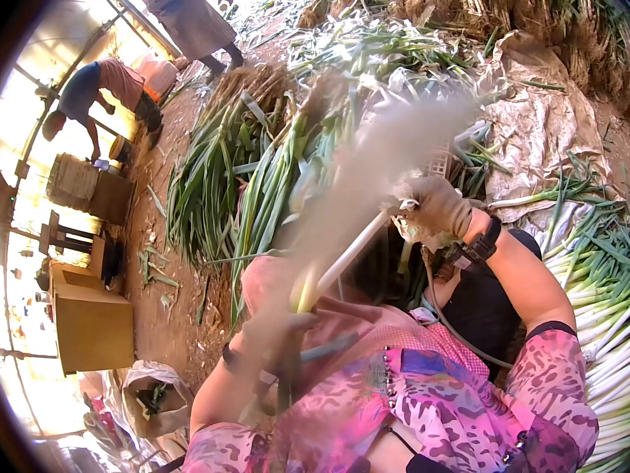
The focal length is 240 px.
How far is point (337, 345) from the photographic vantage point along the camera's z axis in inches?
17.97

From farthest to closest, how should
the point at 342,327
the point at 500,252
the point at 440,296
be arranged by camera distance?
the point at 440,296
the point at 342,327
the point at 500,252

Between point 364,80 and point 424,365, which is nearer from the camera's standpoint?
point 424,365

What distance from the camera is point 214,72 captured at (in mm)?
1825

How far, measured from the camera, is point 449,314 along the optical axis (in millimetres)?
443

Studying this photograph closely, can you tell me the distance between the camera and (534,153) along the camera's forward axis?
72.7cm

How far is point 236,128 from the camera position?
84.3 cm

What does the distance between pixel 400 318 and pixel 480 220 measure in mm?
320

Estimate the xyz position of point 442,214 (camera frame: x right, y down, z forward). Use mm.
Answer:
(178, -32, 307)

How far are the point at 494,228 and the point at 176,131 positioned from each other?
2.37m

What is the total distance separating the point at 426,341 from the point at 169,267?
4.932 ft

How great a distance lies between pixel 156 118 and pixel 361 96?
223.2 centimetres

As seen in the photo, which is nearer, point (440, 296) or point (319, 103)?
point (440, 296)

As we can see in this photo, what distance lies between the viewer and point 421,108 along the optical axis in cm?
85.9

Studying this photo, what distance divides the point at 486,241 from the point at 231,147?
0.85 metres

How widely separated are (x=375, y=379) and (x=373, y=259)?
0.59 meters

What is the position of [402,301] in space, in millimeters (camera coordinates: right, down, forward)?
(302, 228, 786)

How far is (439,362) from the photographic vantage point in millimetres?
323

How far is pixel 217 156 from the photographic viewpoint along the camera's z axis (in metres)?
0.80

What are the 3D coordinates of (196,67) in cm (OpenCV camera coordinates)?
(-166.2, -222.4, 236.6)

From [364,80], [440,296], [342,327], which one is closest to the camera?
[342,327]

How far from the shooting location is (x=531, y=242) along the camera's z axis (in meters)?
0.36
